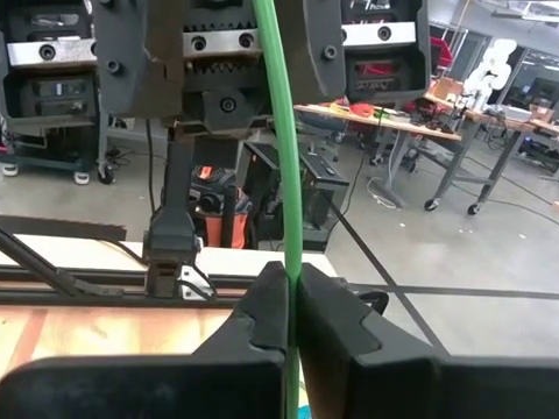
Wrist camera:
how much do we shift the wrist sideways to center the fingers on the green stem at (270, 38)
Left: 0.8 cm.

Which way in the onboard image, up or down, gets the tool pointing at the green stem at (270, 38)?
Up.

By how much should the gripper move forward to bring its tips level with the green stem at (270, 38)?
About 0.7 cm.

